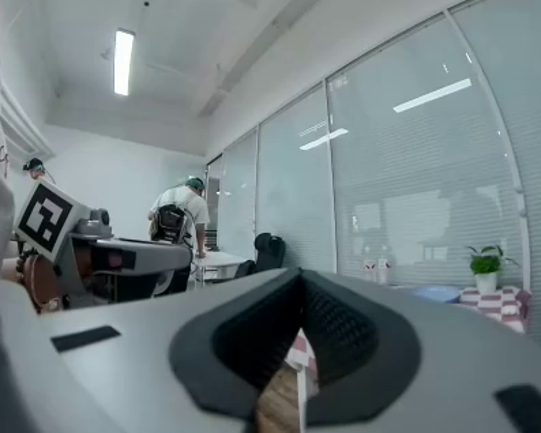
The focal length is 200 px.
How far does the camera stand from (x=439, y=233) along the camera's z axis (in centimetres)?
85.1

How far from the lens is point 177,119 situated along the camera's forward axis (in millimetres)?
3606

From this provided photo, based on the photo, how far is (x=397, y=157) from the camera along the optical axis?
1013mm

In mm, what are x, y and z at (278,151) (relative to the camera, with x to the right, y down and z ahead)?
(71, -646, 1991)

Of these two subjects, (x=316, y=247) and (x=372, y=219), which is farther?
(x=316, y=247)

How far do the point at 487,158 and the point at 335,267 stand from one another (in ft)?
3.702

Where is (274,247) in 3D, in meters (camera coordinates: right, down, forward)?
(0.031, 0.255, 1.740)

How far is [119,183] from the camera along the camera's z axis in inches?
122.51

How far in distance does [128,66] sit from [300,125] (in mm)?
2121

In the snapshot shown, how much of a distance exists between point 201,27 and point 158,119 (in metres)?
2.026

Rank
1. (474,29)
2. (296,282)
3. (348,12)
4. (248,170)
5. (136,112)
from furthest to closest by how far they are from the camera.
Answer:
1. (136,112)
2. (248,170)
3. (348,12)
4. (474,29)
5. (296,282)

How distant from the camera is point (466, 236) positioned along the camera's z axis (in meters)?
0.736

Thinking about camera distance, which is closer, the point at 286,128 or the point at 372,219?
the point at 372,219

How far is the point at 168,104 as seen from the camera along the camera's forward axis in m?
3.401

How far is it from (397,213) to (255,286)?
46.69 inches

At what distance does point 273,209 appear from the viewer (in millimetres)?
2050

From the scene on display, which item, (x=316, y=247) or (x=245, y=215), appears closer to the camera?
(x=316, y=247)

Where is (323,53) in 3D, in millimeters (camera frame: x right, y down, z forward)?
(445, -1476, 1449)

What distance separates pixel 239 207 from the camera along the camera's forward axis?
266.7 cm

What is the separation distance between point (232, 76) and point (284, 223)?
2541mm

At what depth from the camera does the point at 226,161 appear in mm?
3108

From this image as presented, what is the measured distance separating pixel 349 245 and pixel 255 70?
2.709 metres

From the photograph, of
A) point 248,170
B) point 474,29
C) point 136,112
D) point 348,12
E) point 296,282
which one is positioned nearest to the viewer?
point 296,282
